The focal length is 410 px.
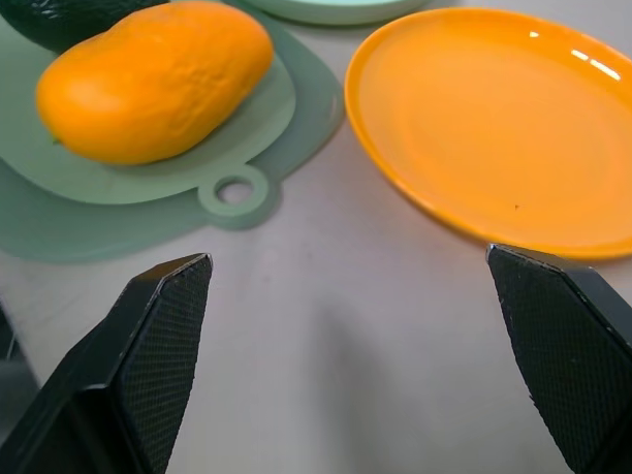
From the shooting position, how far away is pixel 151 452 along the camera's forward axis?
64 mm

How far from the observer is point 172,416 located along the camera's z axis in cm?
7.3

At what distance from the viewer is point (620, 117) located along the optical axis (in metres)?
0.243

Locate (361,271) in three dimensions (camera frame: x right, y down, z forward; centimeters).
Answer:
(2.0, 1.5, 17.8)

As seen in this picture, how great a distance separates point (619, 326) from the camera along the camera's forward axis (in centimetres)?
6.2

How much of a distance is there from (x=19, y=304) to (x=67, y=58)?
100mm

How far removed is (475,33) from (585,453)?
0.905 feet

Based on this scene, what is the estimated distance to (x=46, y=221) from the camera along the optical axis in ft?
0.578

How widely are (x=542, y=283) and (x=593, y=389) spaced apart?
0.021 metres

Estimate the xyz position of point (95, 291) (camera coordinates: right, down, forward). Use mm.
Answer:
(-89, 22, 163)

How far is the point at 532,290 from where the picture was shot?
82 millimetres

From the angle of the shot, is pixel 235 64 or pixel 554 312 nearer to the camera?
pixel 554 312

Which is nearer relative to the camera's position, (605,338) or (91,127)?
(605,338)

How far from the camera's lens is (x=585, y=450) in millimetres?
67

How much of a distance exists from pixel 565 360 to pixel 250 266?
126 millimetres

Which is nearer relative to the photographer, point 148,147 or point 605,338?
point 605,338

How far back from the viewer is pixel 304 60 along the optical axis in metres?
0.253
